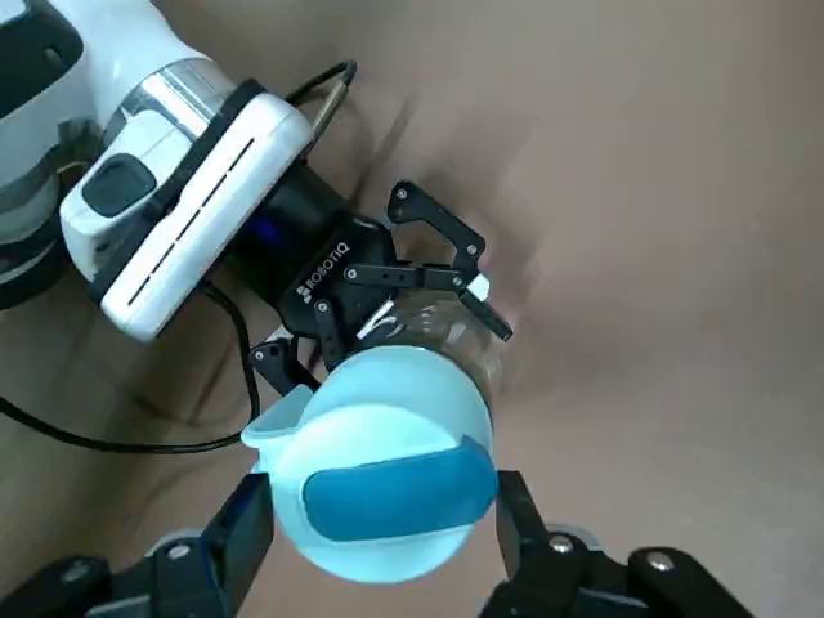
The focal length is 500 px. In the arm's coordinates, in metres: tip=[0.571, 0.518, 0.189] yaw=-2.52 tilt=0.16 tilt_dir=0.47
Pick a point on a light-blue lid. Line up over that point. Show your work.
Light-blue lid: pixel (385, 431)
Spot straight below the gripper: (386, 485)
Gap right in the picture ~ 0.004 m
Gap up in the picture ~ 0.024 m
Picture right, in the arm's axes = (cos(yaw), sin(yaw)) = (cos(-2.52), sin(-2.52)) = (-0.813, -0.582)
Picture up, in the arm's axes = (-sin(yaw), cos(yaw)) = (0.582, -0.813)
Move = gap right * picture right + gap up * picture up = 0.004 * (-0.813, -0.582) + 0.024 * (0.582, -0.813) = (0.011, -0.022) m
New position = tip + move = (0.571, 0.518) + (0.011, -0.022) = (0.582, 0.496) m
Distance to move = sqrt(0.011**2 + (-0.022)**2) = 0.025 m
Lined up to begin with (within 0.02 m)? 0.025 >= 0.02, so no
